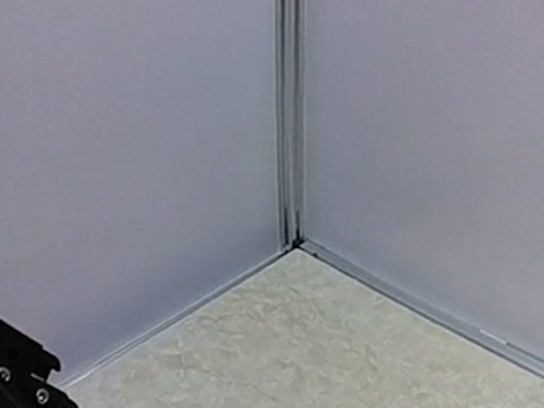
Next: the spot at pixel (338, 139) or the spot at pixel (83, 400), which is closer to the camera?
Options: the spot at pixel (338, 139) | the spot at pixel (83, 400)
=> the spot at pixel (83, 400)
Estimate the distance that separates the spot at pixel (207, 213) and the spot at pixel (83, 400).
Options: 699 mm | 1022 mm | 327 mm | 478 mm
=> 327 mm
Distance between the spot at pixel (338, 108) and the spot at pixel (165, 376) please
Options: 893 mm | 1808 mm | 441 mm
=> 441 mm
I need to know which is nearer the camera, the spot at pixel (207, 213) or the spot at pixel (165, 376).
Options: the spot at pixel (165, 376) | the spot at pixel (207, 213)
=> the spot at pixel (165, 376)
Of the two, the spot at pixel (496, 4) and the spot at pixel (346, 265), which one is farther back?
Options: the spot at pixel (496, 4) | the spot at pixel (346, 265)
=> the spot at pixel (346, 265)
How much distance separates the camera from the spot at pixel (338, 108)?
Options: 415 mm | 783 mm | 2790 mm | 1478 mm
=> 783 mm
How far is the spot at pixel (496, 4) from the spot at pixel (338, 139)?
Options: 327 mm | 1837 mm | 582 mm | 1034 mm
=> 327 mm
